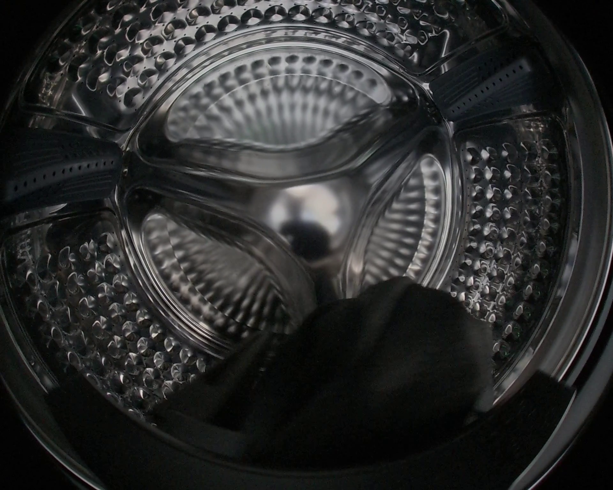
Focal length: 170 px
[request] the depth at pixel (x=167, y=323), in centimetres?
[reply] 17 centimetres
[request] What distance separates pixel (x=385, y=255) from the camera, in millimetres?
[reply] 202 millimetres
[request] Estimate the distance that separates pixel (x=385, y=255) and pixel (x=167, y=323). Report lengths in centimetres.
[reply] 31 centimetres
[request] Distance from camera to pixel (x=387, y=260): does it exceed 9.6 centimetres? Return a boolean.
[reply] true
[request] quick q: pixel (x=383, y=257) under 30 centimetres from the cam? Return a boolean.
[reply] true
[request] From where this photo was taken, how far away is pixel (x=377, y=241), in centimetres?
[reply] 20 centimetres
